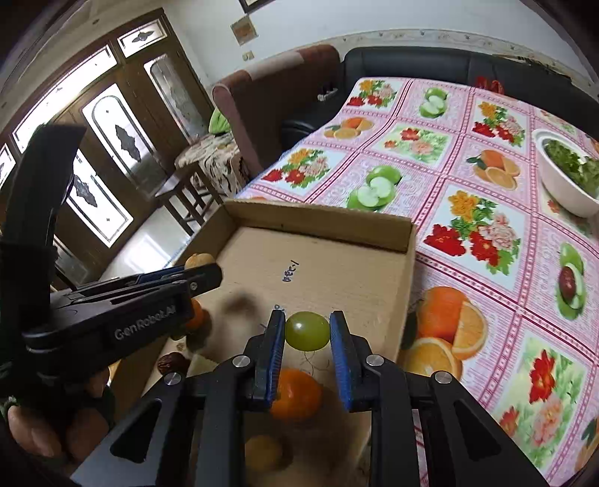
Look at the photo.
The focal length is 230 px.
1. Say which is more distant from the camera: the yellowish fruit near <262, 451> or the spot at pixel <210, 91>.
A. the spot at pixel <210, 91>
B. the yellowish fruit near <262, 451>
A
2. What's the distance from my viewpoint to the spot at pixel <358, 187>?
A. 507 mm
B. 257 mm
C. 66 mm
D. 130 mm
B
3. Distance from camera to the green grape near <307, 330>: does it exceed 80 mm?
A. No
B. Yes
B
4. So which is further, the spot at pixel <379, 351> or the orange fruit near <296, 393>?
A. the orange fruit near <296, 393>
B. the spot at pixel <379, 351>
B
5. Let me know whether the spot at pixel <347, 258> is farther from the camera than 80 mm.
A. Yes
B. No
A
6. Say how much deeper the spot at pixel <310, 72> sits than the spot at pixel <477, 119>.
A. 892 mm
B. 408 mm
A
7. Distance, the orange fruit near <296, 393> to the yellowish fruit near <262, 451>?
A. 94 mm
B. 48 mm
B
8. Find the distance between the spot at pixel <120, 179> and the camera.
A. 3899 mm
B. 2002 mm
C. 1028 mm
B
